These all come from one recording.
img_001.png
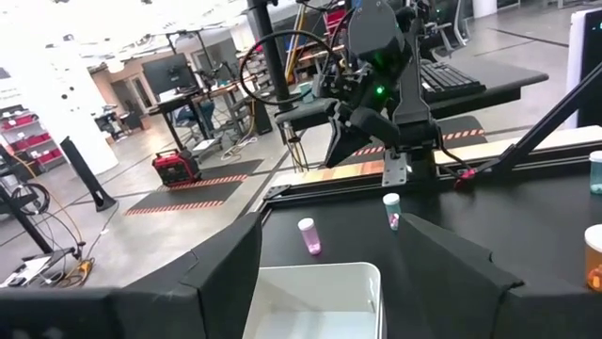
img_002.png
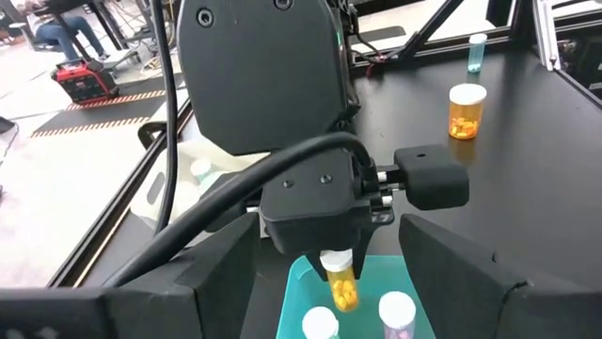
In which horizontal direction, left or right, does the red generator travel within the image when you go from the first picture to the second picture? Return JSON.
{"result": "left"}
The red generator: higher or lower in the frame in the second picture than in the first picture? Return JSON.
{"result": "higher"}
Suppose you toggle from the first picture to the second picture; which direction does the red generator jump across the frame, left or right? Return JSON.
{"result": "left"}
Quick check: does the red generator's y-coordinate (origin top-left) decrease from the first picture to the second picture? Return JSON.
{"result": "yes"}
